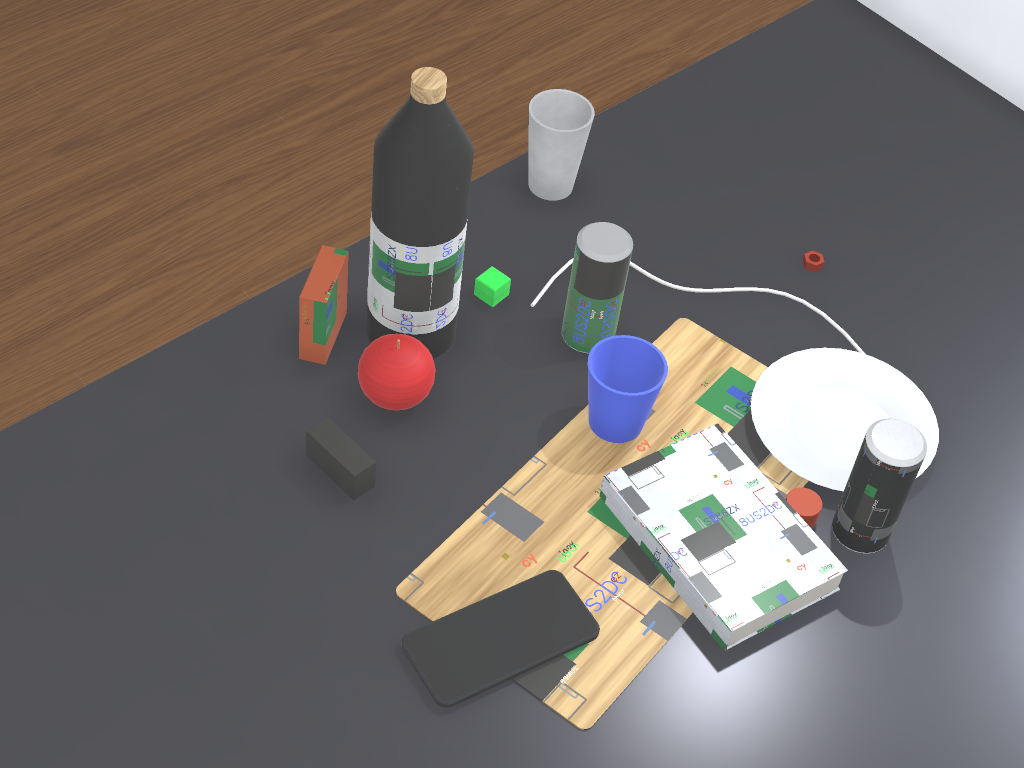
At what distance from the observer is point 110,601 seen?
4.768ft

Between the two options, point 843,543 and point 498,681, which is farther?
point 843,543

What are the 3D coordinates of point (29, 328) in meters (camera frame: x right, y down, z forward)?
(-0.683, -0.079, 2.444)

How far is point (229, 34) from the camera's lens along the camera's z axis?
2921 millimetres

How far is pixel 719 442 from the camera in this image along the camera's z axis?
62.60 inches

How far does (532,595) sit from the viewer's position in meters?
1.485

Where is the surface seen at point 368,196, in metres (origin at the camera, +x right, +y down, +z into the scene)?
(-0.223, -0.292, 2.689)

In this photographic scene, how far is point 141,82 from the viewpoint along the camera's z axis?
9.245ft

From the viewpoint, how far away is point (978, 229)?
186.6cm

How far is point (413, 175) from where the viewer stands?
4.878 feet

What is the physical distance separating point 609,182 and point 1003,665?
0.670 meters

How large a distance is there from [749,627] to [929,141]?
2.406 ft

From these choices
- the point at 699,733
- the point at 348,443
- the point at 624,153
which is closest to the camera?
the point at 699,733

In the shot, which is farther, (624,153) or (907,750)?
(624,153)

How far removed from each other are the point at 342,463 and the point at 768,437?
401mm

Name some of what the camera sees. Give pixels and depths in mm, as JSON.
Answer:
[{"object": "cylinder", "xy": [805, 504], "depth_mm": 1562}, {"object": "phone", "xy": [499, 638], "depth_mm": 1453}]

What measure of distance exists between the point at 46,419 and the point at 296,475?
236 millimetres

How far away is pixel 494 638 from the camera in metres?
1.453
